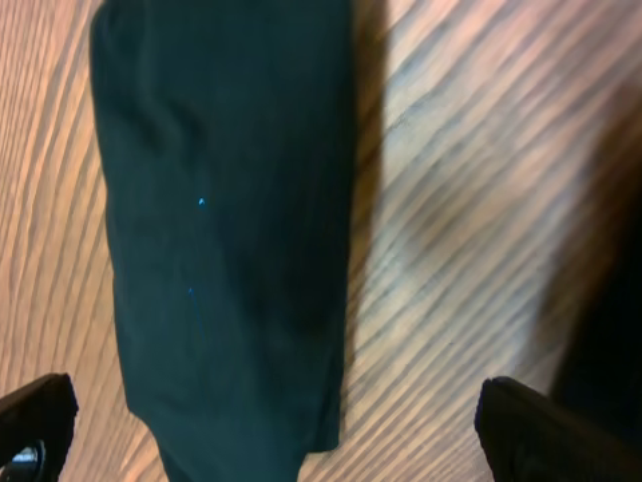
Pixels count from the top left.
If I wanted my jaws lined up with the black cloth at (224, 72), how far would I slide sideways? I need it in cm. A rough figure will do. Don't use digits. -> two centimetres to the left
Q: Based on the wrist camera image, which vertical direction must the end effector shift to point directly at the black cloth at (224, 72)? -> up
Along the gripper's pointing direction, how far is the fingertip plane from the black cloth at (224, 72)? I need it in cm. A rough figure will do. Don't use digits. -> ten centimetres
